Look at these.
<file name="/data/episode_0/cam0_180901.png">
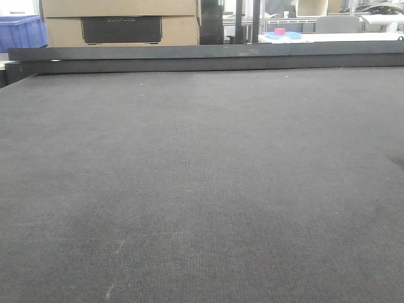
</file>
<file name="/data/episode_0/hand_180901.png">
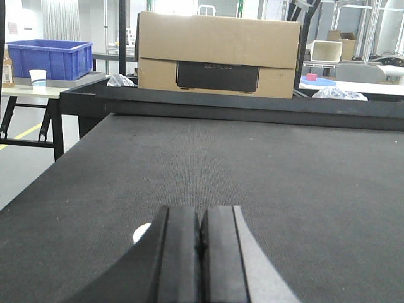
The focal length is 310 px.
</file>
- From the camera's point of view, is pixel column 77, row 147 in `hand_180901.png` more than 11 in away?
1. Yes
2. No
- 1
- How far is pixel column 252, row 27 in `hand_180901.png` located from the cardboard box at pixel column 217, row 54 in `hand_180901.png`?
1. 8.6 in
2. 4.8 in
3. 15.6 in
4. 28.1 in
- 2
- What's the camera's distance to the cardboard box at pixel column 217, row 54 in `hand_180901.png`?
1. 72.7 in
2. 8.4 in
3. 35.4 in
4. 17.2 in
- 3
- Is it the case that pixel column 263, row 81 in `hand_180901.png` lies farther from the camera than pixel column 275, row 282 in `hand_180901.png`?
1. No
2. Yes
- 2
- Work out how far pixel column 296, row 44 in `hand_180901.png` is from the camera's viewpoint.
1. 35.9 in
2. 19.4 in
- 1
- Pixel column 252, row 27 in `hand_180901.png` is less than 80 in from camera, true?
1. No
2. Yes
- 2
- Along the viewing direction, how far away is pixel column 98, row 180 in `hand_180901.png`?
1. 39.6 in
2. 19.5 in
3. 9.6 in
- 2
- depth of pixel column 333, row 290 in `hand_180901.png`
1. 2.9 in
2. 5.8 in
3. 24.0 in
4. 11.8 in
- 4
